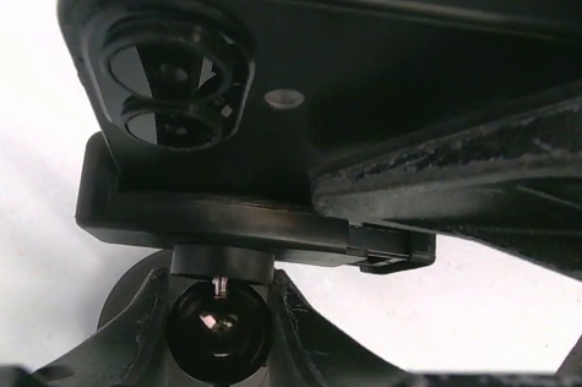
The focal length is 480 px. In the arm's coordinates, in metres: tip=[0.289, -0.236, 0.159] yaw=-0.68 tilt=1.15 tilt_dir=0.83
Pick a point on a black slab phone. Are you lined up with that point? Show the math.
Black slab phone: pixel (352, 48)
Where the gripper would land, going straight down: (226, 267)
Error right in the image ~ 0.004 m
Error up in the image ~ 0.014 m
Image right, in the arm's axes = (cos(yaw), sin(yaw)) = (cos(-0.68), sin(-0.68)) = (0.778, -0.629)
Image up, in the arm's axes = (-sin(yaw), cos(yaw)) = (0.629, 0.778)
Move = error right * image right + error up * image up = 0.004 * (0.778, -0.629) + 0.014 * (0.629, 0.778) = (0.012, 0.008) m
Target = tip + move = (0.289, -0.236) + (0.012, 0.008) = (0.301, -0.228) m
Length of the move = sqrt(0.012**2 + 0.008**2) = 0.014 m
Lined up (within 0.02 m)? 0.014 < 0.02, so yes
